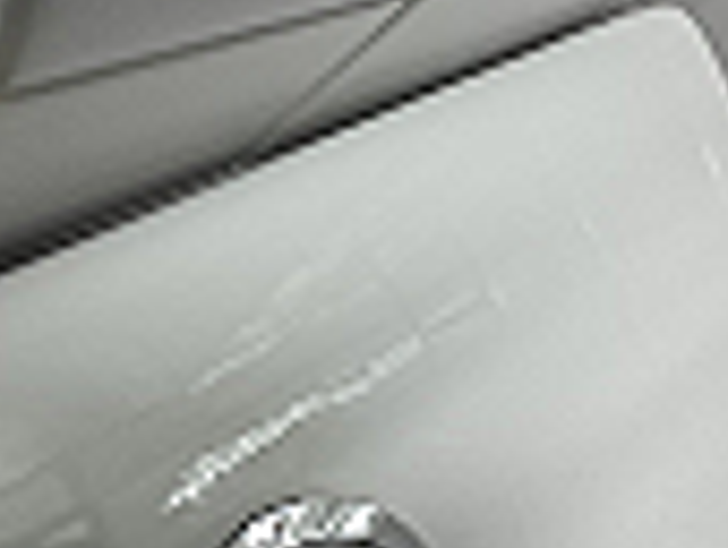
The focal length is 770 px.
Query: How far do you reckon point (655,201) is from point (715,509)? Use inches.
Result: 3.7
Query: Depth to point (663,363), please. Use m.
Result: 0.223
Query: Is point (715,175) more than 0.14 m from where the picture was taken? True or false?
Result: True
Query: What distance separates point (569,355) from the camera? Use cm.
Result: 21.2
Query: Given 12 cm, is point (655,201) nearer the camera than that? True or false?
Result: False
